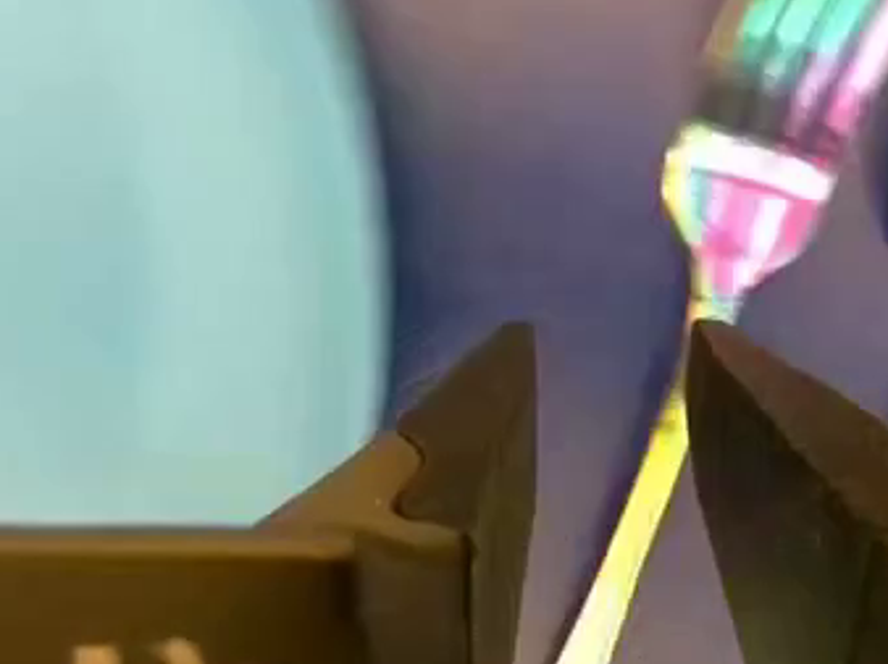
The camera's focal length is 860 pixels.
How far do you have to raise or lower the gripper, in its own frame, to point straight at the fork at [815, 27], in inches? up by 1.4 inches
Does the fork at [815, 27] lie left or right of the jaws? right
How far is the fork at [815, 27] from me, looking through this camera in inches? 5.3 inches
